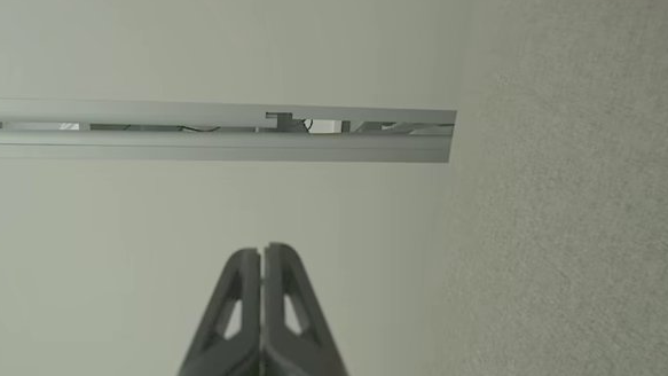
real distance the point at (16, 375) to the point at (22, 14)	17.7 in
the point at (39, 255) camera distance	24.8 in
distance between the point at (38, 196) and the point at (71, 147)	3.0 in
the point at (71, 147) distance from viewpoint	23.2 in
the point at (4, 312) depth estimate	25.3 in
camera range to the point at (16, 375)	26.4 in
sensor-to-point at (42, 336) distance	26.1 in
